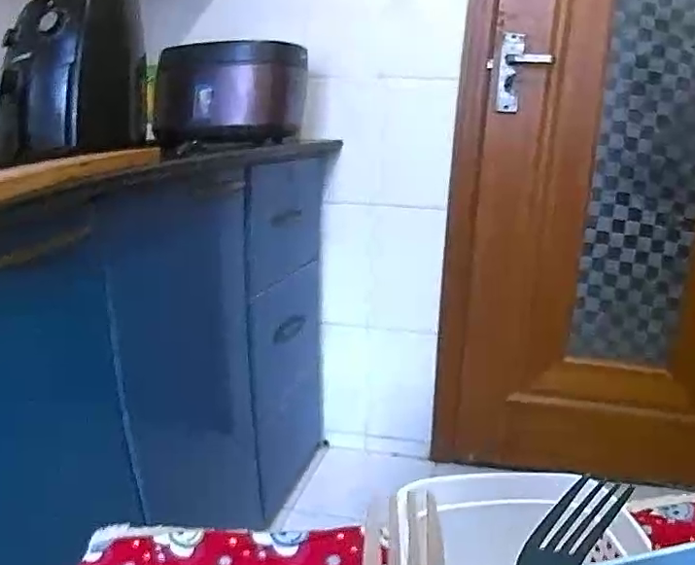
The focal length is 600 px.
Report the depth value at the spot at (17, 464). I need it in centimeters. 54.2 centimeters
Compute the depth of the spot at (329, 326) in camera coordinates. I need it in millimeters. 1505 millimeters
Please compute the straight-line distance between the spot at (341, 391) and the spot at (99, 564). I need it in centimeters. 118.7 centimeters
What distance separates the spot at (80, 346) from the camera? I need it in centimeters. 64.8 centimeters
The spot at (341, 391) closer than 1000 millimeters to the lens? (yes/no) no
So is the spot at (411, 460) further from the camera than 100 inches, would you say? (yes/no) no
